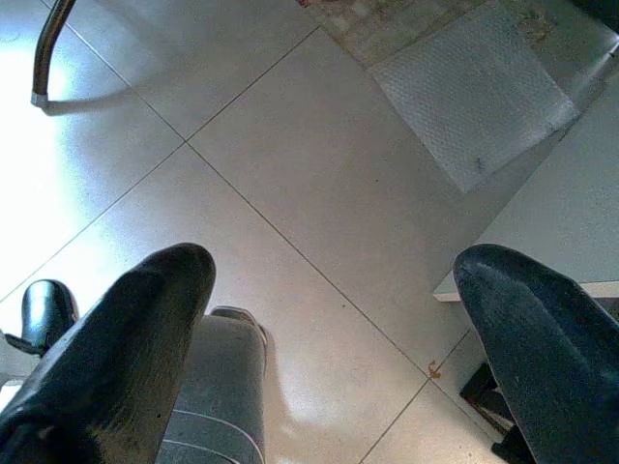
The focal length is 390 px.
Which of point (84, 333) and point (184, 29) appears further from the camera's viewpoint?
point (184, 29)

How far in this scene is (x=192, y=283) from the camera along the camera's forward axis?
0.084 meters

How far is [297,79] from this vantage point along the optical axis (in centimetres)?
71.2

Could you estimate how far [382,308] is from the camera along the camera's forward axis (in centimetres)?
66.4

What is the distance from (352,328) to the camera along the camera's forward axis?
2.144ft

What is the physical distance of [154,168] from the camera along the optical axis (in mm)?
656

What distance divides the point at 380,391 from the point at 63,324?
50.3 centimetres

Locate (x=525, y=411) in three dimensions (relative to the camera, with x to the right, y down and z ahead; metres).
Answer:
(0.041, 0.035, 0.075)

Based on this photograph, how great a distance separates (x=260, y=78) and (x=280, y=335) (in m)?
0.452

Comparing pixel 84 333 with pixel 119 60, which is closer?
pixel 84 333

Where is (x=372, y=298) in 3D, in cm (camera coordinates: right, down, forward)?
(10.8, 11.7, 66.5)

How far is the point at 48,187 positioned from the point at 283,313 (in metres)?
0.436

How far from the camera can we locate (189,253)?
92mm

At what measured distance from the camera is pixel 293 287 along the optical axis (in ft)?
2.136

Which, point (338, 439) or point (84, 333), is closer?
point (84, 333)

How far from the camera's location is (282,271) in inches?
25.71

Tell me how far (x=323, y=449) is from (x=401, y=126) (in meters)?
0.567

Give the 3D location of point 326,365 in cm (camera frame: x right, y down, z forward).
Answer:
(2.8, 22.3, 63.9)

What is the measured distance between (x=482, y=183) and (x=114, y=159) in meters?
0.645

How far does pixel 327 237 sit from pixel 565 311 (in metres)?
0.605

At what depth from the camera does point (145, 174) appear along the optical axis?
2.141 feet
